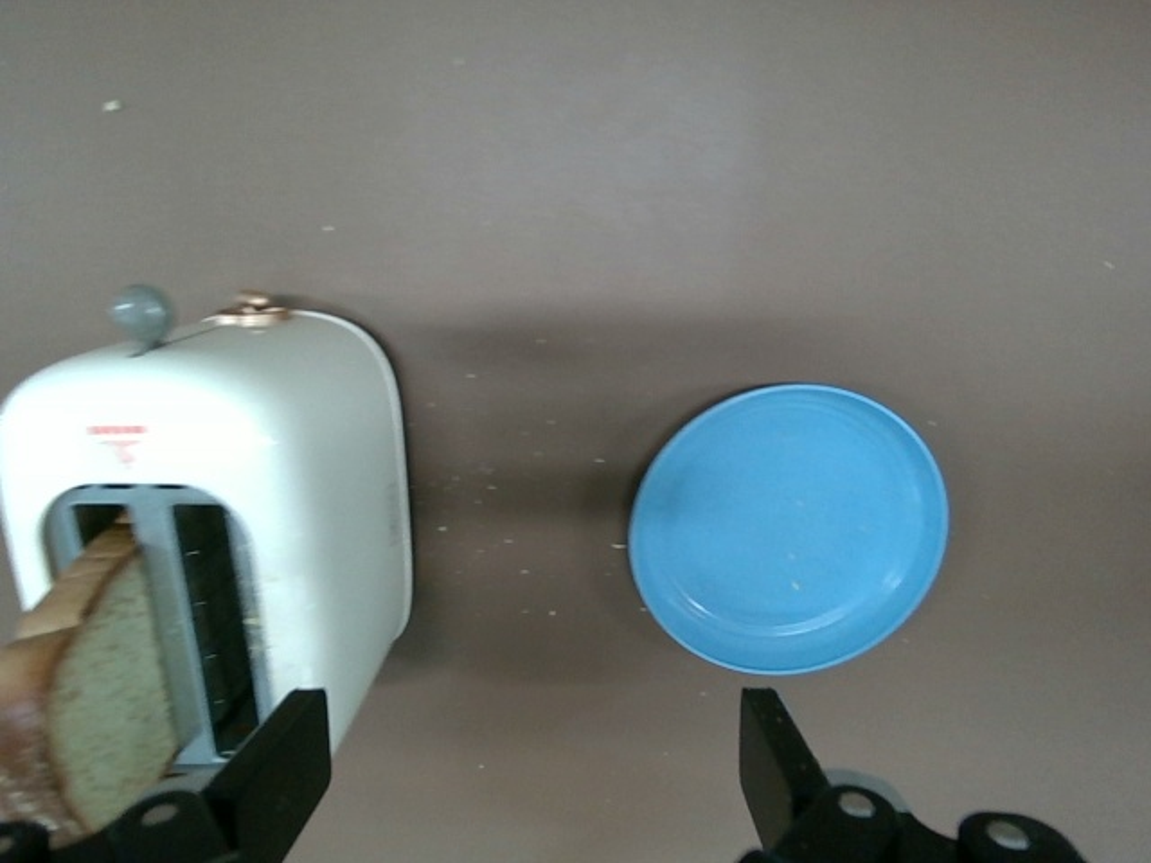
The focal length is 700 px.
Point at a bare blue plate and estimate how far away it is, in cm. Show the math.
Location: (790, 533)
Edges: (628, 530), (948, 530)
Apparent size = 948 - 628 = 320 px
Actual size ≈ 19.9 cm
Distance = focal length · actual size / apparent size = 700 · 19.9 / 320 = 43.5 cm
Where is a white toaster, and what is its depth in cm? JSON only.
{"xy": [270, 468], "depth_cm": 28.1}
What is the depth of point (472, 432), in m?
0.442
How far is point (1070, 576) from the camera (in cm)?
46.7
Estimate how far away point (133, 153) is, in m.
0.397
